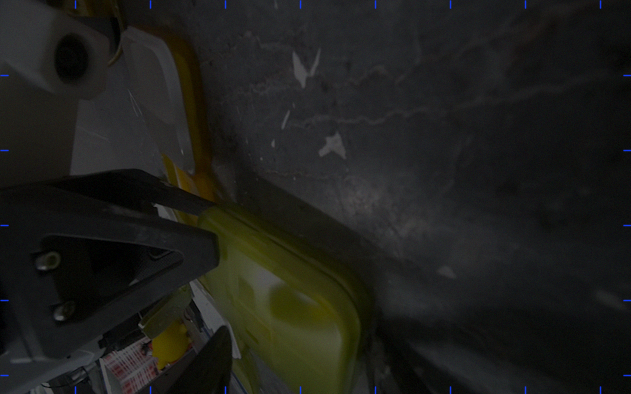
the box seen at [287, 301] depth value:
93 mm
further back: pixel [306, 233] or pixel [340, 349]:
pixel [306, 233]
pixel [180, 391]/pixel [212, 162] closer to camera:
pixel [180, 391]
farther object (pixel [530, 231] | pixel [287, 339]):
pixel [287, 339]
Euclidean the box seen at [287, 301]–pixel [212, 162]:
96 mm
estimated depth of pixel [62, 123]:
111 mm
